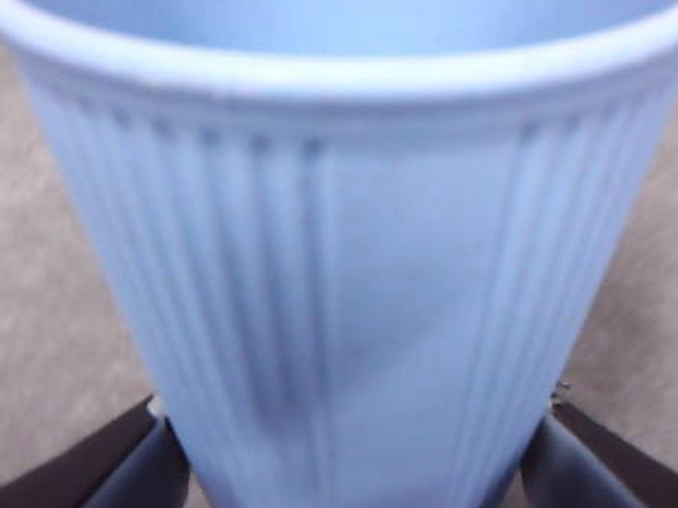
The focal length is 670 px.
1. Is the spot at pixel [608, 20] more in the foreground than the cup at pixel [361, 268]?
No.
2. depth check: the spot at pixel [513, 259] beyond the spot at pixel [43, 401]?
No.
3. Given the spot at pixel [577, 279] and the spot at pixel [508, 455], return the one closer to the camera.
The spot at pixel [577, 279] is nearer the lens.
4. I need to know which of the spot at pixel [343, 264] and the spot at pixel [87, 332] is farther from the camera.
I'd go with the spot at pixel [87, 332].
